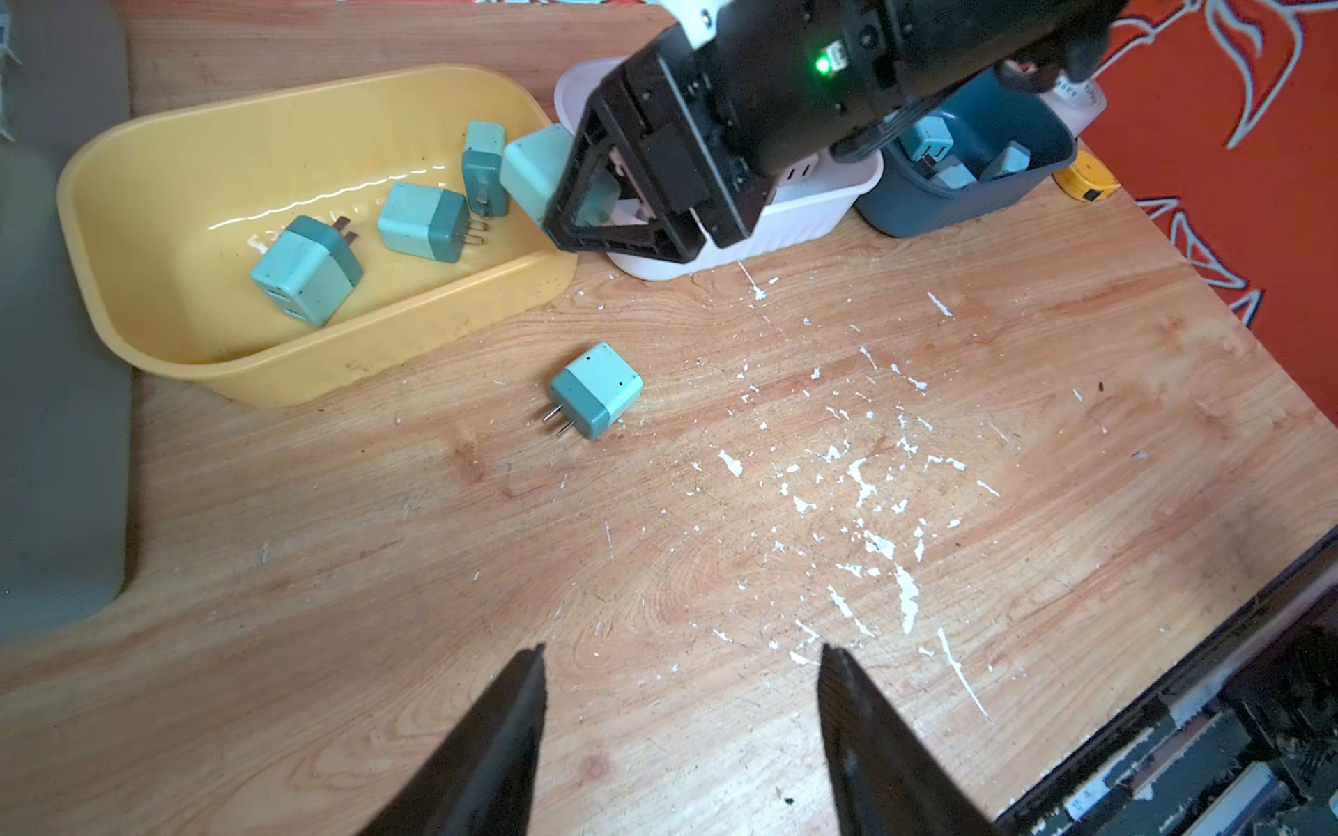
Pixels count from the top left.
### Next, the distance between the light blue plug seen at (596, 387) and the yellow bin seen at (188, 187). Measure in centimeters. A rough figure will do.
27 cm.

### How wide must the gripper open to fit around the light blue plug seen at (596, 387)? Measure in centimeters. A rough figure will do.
5 cm.

